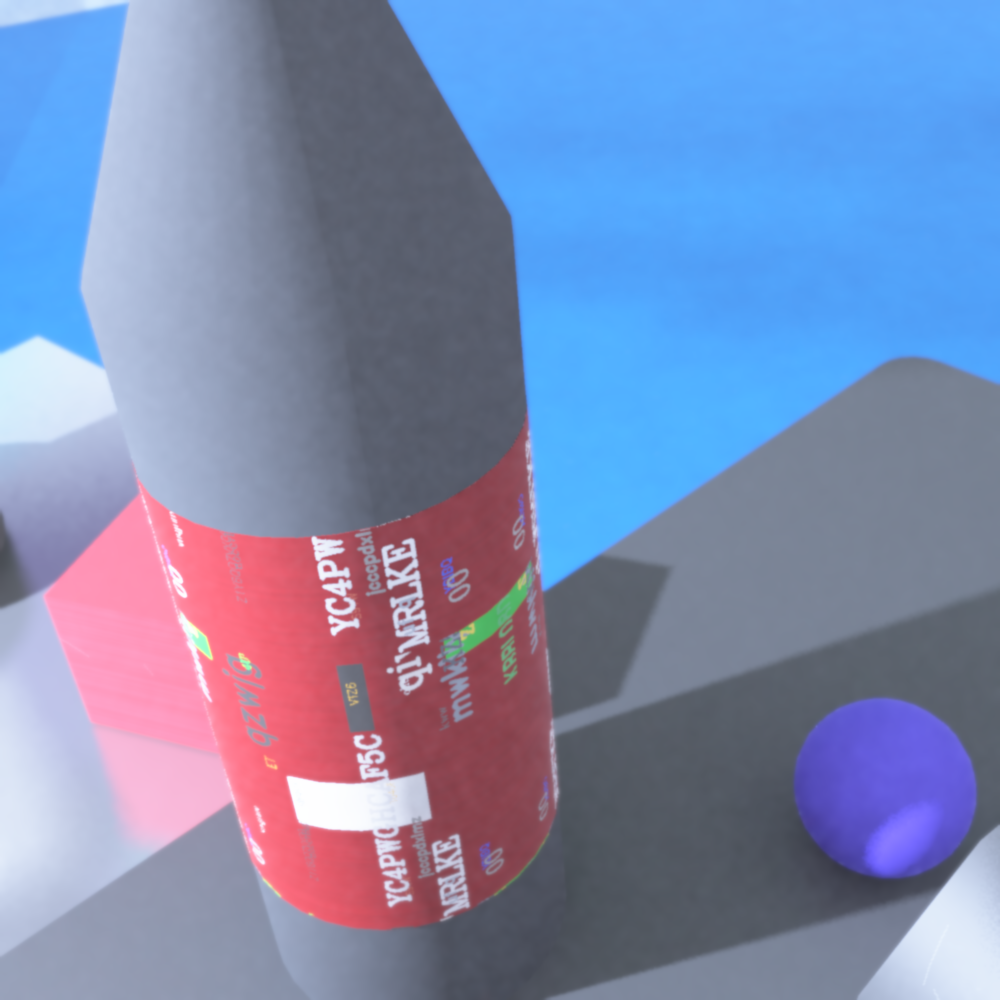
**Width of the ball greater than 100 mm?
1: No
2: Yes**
1

